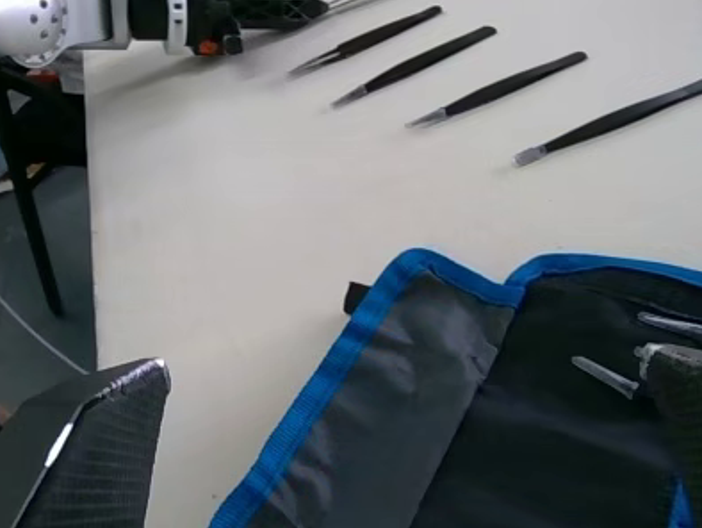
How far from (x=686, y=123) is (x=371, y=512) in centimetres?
24.0

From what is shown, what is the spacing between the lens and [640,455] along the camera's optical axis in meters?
0.205

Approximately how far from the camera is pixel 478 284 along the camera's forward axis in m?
0.266

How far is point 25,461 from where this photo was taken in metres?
0.065

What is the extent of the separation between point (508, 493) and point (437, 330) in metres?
0.069

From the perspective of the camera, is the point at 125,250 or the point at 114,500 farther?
the point at 125,250

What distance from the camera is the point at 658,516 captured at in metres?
0.190

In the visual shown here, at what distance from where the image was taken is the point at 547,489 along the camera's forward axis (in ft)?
0.662

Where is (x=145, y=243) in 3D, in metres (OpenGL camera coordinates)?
(-0.105, 0.010, -0.356)

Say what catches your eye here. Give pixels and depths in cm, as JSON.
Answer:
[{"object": "roll", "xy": [519, 491], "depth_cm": 20.4}]

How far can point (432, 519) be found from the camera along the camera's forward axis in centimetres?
20.4

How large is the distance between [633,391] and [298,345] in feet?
0.410

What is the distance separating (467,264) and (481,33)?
8.36 inches

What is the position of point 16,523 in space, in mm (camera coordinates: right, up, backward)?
(-29, -23, -58)

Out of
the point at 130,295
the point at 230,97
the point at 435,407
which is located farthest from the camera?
the point at 230,97

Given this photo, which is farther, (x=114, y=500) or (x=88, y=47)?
(x=88, y=47)

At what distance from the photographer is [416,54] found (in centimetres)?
44.5

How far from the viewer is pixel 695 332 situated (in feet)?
0.760
